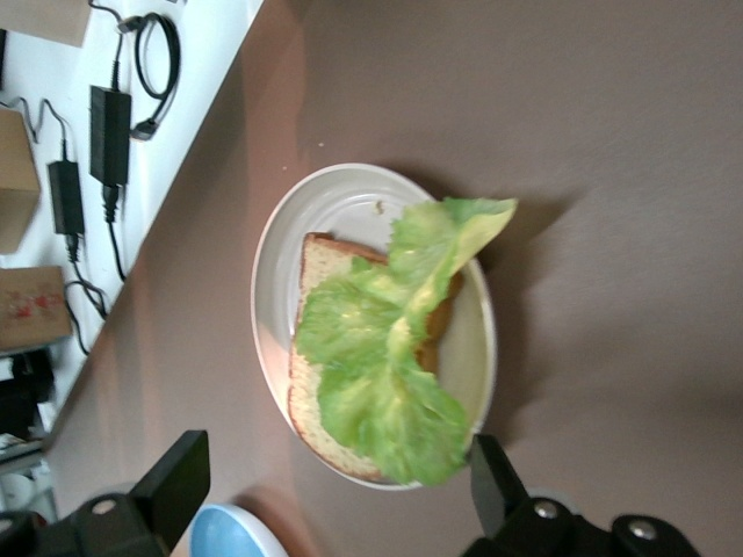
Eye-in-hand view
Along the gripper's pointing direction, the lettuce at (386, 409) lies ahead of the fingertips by 7.2cm.
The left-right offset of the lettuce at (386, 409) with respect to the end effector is 1.8cm to the right.
